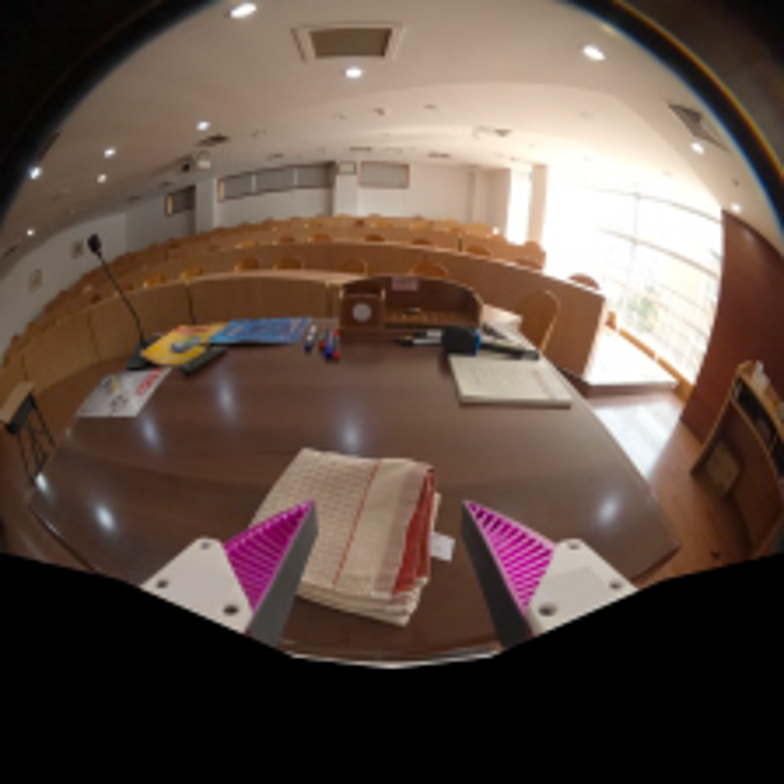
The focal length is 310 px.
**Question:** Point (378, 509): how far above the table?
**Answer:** Its height is 0.036 meters.

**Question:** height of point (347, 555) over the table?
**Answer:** Its height is 0.020 meters.

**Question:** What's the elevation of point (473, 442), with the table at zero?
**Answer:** It's 0.000 meters up.

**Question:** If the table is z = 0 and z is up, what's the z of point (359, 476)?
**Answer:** It's 0.047 meters up.

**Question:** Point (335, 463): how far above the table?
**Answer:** It's 0.048 meters up.

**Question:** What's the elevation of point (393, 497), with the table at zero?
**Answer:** It's 0.044 meters up.

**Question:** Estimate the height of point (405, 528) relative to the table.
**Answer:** It's 0.038 meters up.

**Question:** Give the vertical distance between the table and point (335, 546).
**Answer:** It's 0.020 meters up.

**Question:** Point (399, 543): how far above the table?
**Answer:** It's 0.034 meters up.

